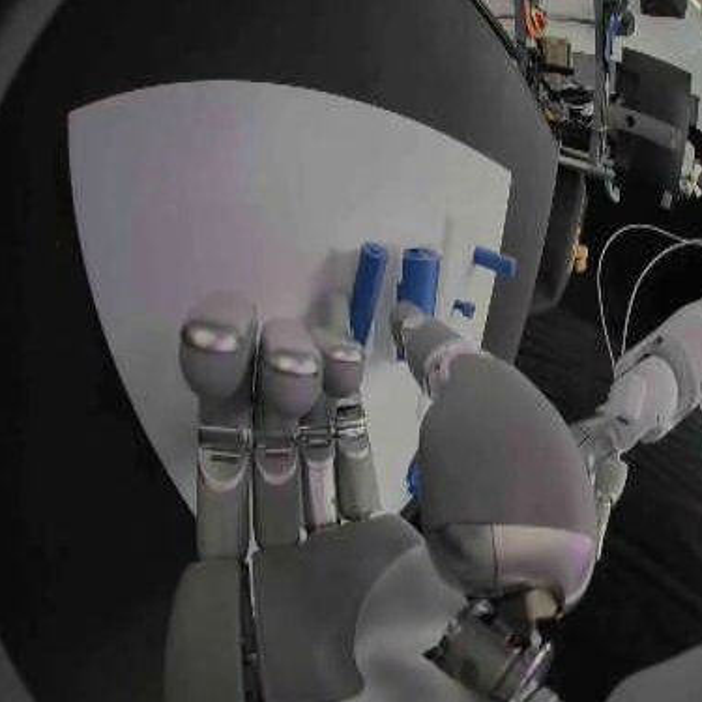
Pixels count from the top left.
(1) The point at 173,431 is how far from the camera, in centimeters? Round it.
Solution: 10 centimeters
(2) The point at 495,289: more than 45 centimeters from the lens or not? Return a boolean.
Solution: False
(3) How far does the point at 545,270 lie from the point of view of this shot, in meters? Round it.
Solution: 1.07 meters
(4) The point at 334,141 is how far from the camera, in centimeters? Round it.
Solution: 11 centimeters
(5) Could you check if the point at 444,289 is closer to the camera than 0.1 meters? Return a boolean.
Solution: False
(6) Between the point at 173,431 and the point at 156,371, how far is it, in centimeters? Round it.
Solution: 3 centimeters
